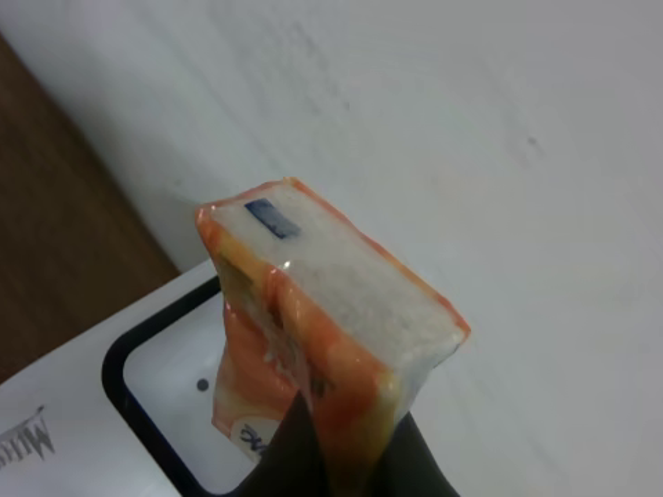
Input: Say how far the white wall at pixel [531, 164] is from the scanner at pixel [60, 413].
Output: The distance is about 20.7 centimetres.
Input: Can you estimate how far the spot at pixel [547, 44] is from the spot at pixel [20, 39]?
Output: I'd say 30.2 centimetres.
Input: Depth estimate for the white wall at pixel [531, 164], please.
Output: I'd say 20.0 centimetres.
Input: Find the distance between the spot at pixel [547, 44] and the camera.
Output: About 18.3 centimetres.
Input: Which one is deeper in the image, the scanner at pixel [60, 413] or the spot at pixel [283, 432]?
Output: The scanner at pixel [60, 413] is further.
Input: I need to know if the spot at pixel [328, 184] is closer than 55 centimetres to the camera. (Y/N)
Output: Y
